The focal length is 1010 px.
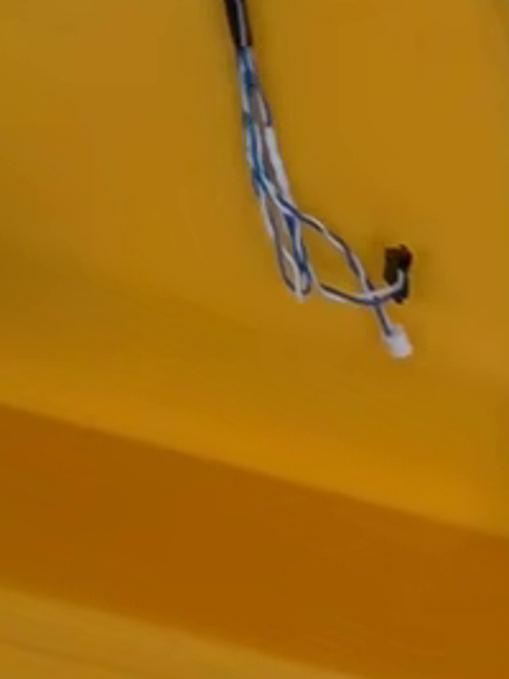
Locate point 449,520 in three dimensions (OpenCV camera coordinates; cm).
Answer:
(5.8, 5.3, 29.4)

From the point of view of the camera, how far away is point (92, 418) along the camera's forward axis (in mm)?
291

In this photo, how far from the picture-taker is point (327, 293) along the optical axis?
0.27 meters

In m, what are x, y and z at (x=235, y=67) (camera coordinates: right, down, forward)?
(-0.004, -0.066, 0.244)

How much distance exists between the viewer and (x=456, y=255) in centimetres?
25.9

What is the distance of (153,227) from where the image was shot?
26.5cm

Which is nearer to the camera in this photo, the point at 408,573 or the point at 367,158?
the point at 367,158

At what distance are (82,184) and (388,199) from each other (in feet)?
0.26

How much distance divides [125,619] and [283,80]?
0.439 feet

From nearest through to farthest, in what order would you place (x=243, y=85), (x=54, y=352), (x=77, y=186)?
(x=243, y=85)
(x=77, y=186)
(x=54, y=352)

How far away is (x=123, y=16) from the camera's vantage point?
242 millimetres

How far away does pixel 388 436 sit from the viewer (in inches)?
11.19

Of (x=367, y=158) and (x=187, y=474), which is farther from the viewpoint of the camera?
(x=187, y=474)

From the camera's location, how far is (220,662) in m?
0.24

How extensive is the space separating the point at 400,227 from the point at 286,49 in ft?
0.18

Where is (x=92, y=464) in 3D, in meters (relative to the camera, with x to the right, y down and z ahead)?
(-0.043, 0.034, 0.283)

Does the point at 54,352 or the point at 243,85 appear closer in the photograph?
the point at 243,85

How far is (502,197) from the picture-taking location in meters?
0.25

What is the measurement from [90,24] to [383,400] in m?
0.12

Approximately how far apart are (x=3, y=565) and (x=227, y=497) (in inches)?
2.53

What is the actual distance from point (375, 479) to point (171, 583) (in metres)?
0.07

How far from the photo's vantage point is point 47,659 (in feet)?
0.81

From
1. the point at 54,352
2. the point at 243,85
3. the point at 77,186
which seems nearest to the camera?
the point at 243,85
